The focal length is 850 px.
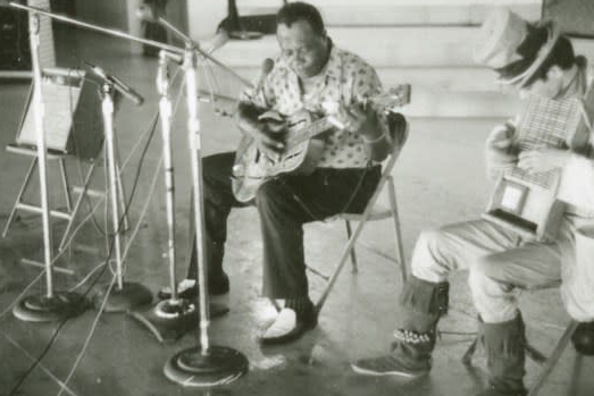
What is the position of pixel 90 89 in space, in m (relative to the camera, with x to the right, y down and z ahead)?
(-1.11, -0.59, 4.58)

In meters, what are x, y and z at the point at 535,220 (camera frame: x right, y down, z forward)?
(0.80, 0.08, 2.87)

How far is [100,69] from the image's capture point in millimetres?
3464

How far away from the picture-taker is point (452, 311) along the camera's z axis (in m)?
3.81

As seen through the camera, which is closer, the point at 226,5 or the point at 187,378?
the point at 187,378

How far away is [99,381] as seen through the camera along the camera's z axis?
10.6 feet

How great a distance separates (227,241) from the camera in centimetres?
472

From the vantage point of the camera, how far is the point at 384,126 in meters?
3.44

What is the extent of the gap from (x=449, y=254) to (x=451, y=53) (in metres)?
5.96

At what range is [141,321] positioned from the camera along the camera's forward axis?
3695mm

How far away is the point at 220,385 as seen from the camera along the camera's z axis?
3.18 m

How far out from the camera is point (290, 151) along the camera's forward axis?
362cm

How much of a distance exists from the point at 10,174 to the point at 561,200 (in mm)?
4363

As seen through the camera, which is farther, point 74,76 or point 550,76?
point 74,76

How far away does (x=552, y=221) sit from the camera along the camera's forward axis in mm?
2789

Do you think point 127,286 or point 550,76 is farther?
point 127,286

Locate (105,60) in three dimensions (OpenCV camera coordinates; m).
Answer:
(-2.52, -1.81, 11.21)

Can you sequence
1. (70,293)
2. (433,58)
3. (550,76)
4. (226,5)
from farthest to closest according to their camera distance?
(226,5) > (433,58) > (70,293) > (550,76)

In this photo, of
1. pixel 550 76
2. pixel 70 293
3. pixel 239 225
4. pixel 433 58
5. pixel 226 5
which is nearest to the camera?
pixel 550 76

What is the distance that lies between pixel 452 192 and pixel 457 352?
2270mm

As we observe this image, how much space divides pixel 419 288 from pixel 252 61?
619 cm

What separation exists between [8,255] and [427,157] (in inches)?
127

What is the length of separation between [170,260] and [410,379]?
41.6 inches
